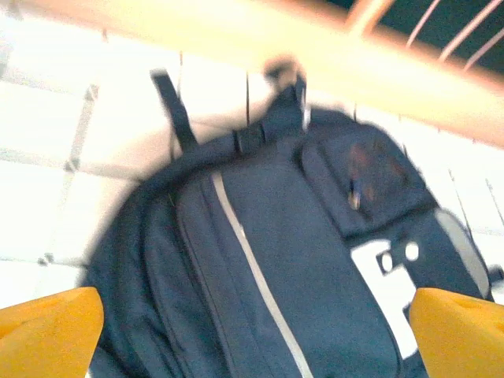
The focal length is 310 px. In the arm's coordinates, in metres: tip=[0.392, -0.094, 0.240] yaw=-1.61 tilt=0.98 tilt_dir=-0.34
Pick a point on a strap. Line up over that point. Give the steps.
Strap: pixel (172, 102)
Going straight down, the gripper lands at: (165, 326)
Offset right in the picture: about -0.012 m (measured in the arm's xy plane; from this camera angle, the point appears right of the landing spot)
Offset up in the picture: about 0.270 m
Picture right, in the arm's axes = (cos(yaw), sin(yaw)) = (cos(-1.61), sin(-1.61)) = (-0.039, -0.999)
Picture up, in the arm's axes = (-sin(yaw), cos(yaw)) = (0.999, -0.039)
Move = offset right * picture right + offset up * picture up = -0.012 * (-0.039, -0.999) + 0.270 * (0.999, -0.039) = (0.270, 0.001) m
Goal = tip + move = (0.392, -0.094) + (0.270, 0.001) = (0.662, -0.093) m
Length of the move = sqrt(0.270^2 + 0.001^2) = 0.270 m
Lined up to begin with (within 0.02 m)? 0.270 >= 0.02, so no
